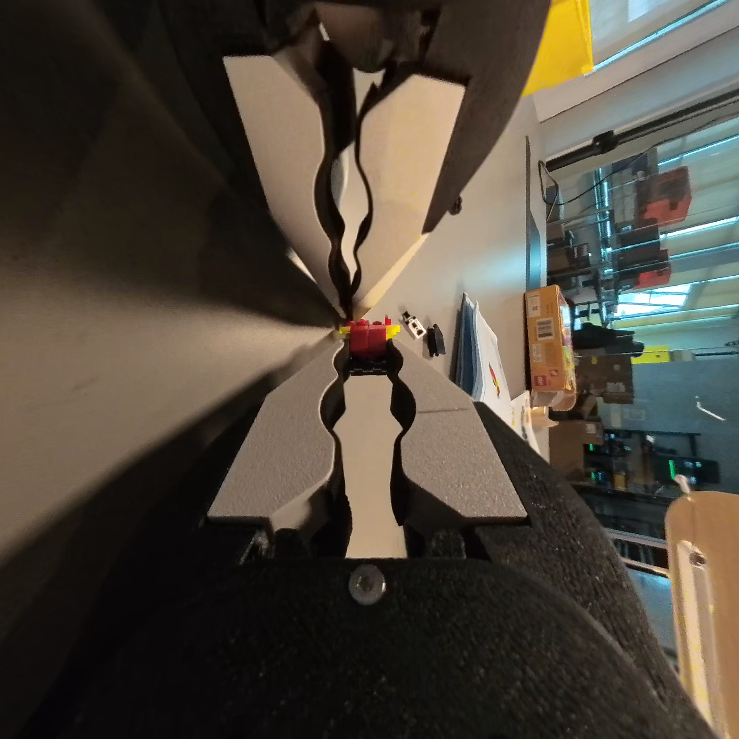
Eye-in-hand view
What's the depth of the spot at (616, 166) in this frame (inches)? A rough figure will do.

Roughly 112 in.

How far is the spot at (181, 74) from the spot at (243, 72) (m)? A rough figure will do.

I get 0.05 m.

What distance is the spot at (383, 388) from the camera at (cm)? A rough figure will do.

19 cm or so.

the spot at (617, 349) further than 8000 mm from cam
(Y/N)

N

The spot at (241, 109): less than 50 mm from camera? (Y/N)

N

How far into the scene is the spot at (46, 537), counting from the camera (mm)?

Around 78 mm.

